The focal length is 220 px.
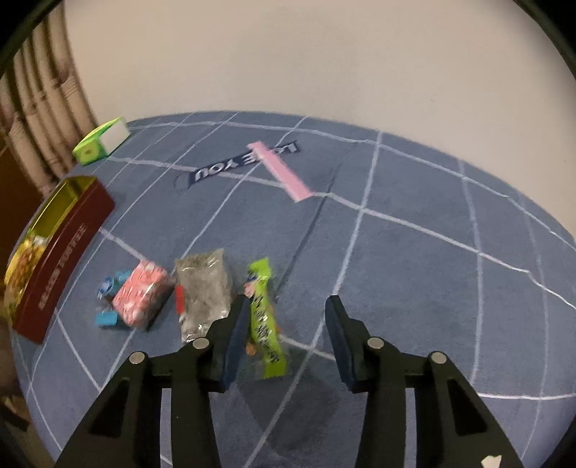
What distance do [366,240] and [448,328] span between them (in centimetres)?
9.7

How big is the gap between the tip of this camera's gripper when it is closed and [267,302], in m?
0.013

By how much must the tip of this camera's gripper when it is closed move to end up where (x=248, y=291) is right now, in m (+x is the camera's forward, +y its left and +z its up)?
(0.005, 0.025, 0.007)

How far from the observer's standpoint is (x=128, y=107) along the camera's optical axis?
0.455 m

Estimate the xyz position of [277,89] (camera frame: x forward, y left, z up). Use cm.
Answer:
(29.3, 1.6, 25.0)

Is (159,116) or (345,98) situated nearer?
(345,98)

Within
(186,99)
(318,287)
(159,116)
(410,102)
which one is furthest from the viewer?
(159,116)

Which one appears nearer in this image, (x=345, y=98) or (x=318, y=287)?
(x=318, y=287)

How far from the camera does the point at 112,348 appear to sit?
0.414ft

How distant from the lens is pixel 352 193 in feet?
0.657

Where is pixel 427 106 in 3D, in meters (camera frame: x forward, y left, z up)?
(0.211, -0.189, 0.187)

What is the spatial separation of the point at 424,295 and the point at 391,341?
0.147 feet

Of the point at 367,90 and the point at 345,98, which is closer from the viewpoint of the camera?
the point at 367,90

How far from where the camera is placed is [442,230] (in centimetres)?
16.9

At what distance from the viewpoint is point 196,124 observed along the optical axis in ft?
1.118

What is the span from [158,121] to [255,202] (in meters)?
0.426

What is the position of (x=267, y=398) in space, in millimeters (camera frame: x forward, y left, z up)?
(110, 12, -92)

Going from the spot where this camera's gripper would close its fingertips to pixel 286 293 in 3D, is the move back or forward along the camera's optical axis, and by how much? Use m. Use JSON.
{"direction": "forward", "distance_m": 0.021}

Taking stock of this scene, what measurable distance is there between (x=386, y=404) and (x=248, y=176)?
0.228 m

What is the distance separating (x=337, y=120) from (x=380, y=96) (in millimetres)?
79

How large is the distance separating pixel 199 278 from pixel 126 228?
0.152m

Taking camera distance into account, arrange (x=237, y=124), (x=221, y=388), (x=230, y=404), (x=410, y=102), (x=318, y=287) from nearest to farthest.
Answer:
(x=221, y=388) → (x=230, y=404) → (x=318, y=287) → (x=410, y=102) → (x=237, y=124)

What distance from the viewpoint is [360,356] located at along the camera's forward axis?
2.75 inches

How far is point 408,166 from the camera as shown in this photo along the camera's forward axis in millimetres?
223

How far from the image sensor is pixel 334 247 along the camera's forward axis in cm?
16.8

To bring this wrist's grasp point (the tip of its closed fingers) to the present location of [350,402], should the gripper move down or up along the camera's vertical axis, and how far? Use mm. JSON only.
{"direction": "down", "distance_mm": 58}

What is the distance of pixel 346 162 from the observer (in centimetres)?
23.0
